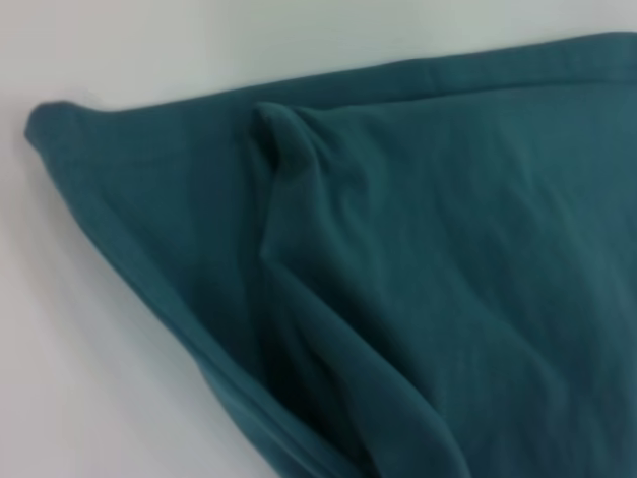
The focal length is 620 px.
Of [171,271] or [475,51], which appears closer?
[171,271]

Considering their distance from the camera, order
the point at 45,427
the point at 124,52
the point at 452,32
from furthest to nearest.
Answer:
1. the point at 452,32
2. the point at 124,52
3. the point at 45,427

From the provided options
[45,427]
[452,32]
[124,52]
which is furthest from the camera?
[452,32]

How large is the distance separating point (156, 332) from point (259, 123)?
0.303ft

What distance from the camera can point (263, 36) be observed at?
0.857 feet

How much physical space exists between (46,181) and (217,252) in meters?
0.061

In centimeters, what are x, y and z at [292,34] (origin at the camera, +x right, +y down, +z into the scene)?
(-1.1, -8.8, 26.8)

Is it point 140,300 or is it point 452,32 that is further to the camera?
point 452,32

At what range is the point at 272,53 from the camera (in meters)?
0.260

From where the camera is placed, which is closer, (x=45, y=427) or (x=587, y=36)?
(x=45, y=427)

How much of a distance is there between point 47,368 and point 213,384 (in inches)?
2.00

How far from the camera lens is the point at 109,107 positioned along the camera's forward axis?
0.221m

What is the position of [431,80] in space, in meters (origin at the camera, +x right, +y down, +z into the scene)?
(0.053, -0.075, 0.296)

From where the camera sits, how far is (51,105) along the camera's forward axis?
210 mm

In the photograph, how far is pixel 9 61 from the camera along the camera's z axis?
0.210 metres

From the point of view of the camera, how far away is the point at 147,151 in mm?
224

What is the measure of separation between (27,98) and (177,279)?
0.258 feet

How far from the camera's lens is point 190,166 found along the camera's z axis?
230 mm

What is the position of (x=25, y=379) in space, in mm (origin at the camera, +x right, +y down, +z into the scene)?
(-86, 41, 181)

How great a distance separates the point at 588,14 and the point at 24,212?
0.331 metres

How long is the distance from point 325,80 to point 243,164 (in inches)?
2.32

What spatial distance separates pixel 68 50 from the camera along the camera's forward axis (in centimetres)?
22.0

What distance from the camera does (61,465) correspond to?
0.583ft
